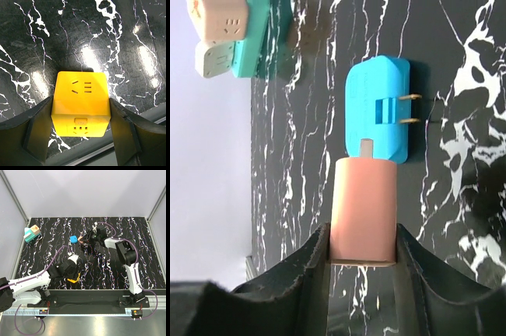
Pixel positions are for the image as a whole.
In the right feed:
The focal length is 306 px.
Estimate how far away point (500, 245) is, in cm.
13.7
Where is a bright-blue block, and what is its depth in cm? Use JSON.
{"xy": [378, 109], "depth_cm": 18.4}
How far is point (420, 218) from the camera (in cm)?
18.3
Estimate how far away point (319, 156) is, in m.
0.306
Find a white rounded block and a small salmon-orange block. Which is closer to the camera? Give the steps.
White rounded block: pixel (213, 57), depth ~ 45.0 cm
Small salmon-orange block: pixel (363, 205), depth ~ 11.8 cm
Comparison: 11.8 < 45.0
Answer: small salmon-orange block
